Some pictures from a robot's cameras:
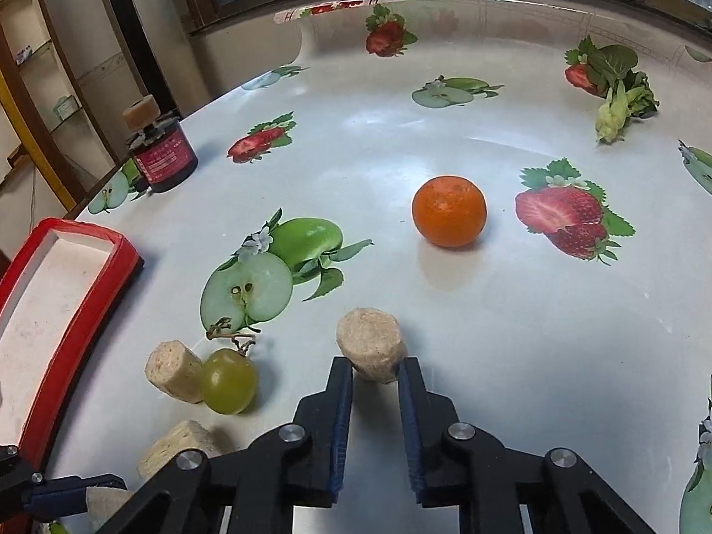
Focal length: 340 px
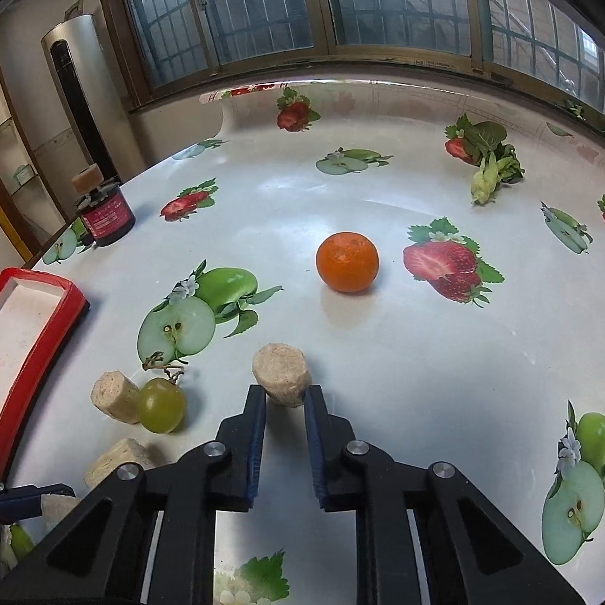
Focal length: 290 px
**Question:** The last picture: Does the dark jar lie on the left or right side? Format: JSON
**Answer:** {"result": "left"}

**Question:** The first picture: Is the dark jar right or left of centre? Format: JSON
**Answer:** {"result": "left"}

